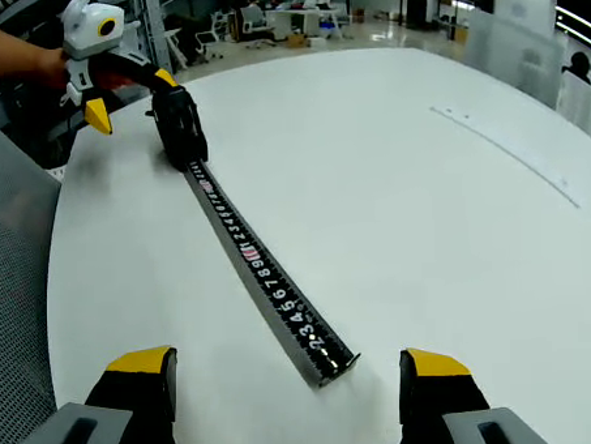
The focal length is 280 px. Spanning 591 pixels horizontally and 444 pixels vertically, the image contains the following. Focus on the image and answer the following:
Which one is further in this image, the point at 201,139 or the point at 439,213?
the point at 201,139

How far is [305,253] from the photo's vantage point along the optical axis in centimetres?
20.2

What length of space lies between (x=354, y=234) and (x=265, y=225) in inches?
2.86

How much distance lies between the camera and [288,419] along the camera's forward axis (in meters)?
0.121

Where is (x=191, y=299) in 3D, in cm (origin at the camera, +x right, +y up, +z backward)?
(-7.3, -5.5, -17.9)

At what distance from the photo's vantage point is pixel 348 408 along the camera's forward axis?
124 millimetres

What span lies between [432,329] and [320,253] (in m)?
0.096

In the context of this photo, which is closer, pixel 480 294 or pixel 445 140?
pixel 480 294

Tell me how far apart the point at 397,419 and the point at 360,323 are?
2.57 inches

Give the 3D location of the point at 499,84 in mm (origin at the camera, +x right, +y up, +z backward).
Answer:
(546, 359, -519)

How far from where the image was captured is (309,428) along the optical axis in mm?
117

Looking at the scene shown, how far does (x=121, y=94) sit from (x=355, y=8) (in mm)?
5629

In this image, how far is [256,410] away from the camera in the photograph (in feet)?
0.409

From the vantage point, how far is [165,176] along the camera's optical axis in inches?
11.68

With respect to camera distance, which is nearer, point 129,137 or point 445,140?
point 445,140

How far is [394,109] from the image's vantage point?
1.236ft

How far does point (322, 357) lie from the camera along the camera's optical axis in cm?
13.8

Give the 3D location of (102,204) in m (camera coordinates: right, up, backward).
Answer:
(-0.231, 0.019, -0.272)

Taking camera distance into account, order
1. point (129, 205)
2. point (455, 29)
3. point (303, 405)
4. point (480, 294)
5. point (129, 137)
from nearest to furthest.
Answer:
1. point (303, 405)
2. point (480, 294)
3. point (129, 205)
4. point (129, 137)
5. point (455, 29)

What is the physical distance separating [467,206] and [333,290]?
0.493 feet

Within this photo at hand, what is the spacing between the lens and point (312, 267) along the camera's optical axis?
0.633 feet

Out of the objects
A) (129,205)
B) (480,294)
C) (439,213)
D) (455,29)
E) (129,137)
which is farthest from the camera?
(455,29)

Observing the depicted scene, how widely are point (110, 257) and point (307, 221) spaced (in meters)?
0.184
